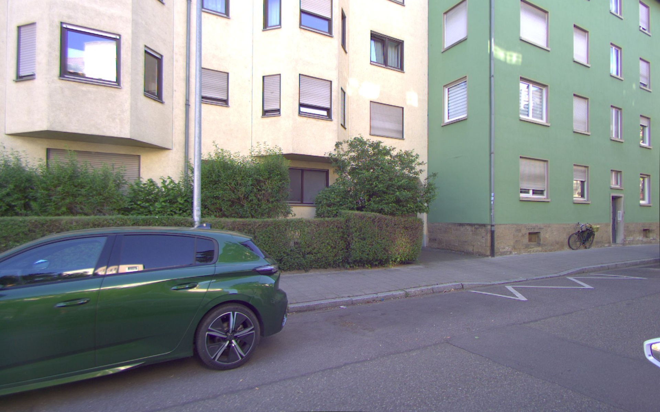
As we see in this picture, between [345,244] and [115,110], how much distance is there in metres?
6.65

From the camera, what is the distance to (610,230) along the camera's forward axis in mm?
16986

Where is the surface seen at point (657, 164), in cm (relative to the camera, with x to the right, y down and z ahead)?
(1840, -237, 1916)

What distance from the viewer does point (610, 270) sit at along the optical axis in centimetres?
994

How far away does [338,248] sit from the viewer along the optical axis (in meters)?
9.53

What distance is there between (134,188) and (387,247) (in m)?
6.50

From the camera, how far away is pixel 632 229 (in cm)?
1756

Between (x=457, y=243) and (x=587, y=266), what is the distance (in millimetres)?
4059

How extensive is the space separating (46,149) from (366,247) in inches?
336

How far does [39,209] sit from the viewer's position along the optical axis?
7058mm

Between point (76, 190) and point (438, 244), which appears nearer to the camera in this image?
point (76, 190)

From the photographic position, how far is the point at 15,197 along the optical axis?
728 centimetres

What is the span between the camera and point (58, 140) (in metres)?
8.63

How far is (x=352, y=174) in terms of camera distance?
1032 cm

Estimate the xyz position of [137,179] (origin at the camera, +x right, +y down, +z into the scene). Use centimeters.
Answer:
(-490, -71, 849)

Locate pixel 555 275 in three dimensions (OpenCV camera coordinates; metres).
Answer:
(6.02, 1.75, 9.14)

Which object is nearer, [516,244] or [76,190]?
[76,190]

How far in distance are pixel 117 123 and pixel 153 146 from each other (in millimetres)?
1305

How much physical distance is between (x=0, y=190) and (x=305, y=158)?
7.77m

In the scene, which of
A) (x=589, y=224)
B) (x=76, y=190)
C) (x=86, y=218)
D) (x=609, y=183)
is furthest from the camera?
(x=609, y=183)

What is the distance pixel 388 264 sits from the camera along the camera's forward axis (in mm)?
9624

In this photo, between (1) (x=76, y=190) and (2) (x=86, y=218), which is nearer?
(2) (x=86, y=218)

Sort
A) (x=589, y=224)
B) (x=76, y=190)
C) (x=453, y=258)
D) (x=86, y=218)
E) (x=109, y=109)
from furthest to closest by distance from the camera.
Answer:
(x=589, y=224) → (x=453, y=258) → (x=109, y=109) → (x=76, y=190) → (x=86, y=218)
